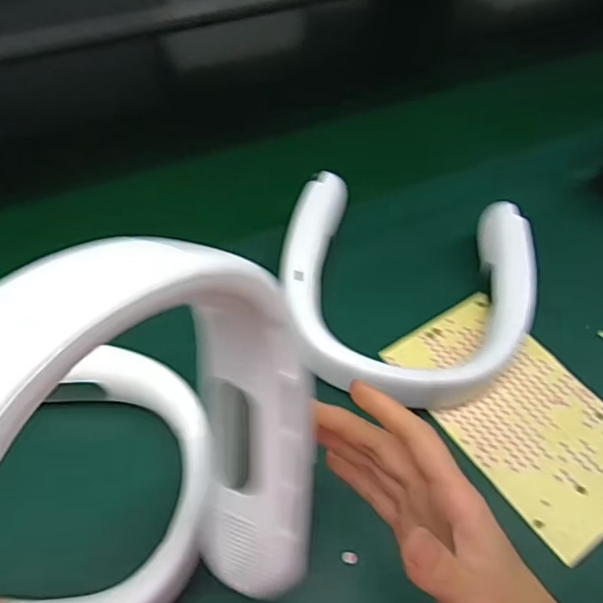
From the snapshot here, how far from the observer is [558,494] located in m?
0.395

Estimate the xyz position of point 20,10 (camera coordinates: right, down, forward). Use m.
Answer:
(-0.582, -0.601, 1.197)

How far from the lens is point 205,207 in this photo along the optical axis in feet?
2.345

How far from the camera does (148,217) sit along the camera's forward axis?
739 millimetres

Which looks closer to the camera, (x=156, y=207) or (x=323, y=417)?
(x=323, y=417)

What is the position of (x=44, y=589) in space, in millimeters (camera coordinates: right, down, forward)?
(-151, 169, 339)

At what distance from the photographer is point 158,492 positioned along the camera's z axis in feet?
1.263

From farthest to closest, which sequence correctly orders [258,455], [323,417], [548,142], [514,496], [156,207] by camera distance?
[156,207]
[548,142]
[514,496]
[323,417]
[258,455]

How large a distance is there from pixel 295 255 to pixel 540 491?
0.801 feet

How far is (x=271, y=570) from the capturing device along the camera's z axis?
28.5 centimetres

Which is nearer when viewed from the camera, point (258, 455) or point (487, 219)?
point (258, 455)

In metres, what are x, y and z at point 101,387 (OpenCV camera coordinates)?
(-0.137, 0.059, 0.398)

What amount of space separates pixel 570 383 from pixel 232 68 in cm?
175.3

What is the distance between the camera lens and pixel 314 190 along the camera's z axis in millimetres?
490

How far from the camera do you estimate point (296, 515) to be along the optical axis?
0.275 m

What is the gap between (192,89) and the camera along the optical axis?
190.9cm

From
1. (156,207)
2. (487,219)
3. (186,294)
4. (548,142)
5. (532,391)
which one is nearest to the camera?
(186,294)

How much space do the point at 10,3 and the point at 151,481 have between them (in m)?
1.183

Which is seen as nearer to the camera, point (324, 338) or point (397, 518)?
point (397, 518)

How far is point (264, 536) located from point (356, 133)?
0.500m

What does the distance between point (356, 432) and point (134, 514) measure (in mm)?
169

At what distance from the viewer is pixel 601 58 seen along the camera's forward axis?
2.449 ft

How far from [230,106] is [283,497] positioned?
1.941 meters
